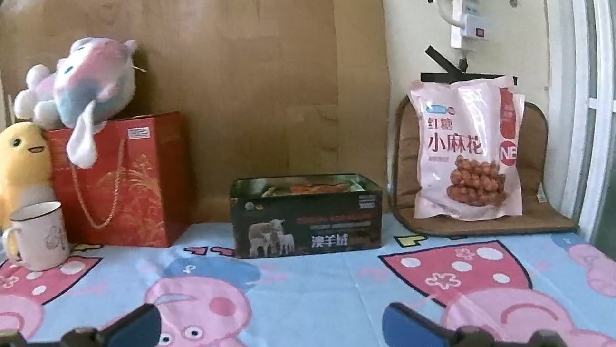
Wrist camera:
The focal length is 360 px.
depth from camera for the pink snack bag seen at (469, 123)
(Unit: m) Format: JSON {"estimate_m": 0.510}
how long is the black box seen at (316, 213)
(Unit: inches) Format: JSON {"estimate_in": 7.9}
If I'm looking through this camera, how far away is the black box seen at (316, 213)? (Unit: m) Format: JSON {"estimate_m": 0.456}
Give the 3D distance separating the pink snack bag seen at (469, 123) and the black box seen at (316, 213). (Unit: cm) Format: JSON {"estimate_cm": 31.5}
